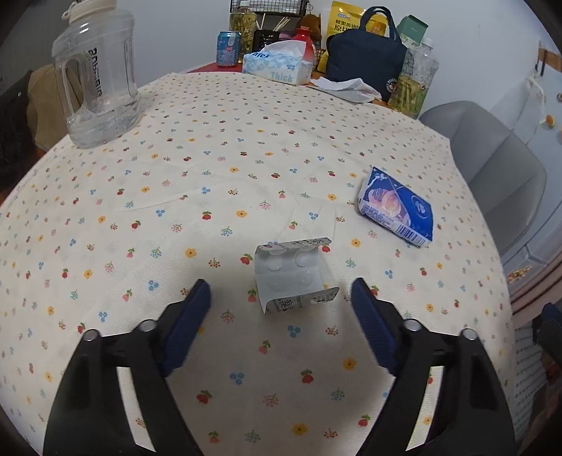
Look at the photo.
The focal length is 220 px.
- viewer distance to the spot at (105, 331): 3.5 in
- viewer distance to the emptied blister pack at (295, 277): 5.2 in
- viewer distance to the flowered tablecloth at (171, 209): 6.0 in
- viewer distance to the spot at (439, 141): 15.1 in
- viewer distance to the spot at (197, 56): 28.6 in
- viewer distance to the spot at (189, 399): 3.2 in
